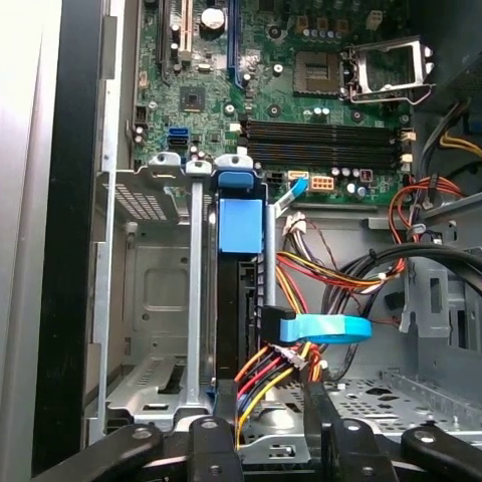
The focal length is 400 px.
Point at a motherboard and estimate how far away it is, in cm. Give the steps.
Location: (241, 75)
Edges: (137, 102), (405, 102)
Apparent size = 405 − 137 = 268 px
Physical size ≈ 23.4 cm
Distance from the camera = focal length × physical size ÷ apparent size = 400 × 23.4 ÷ 268 = 34.9 cm
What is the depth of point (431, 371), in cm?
31.6
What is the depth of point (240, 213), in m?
0.192
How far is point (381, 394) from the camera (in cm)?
29.0
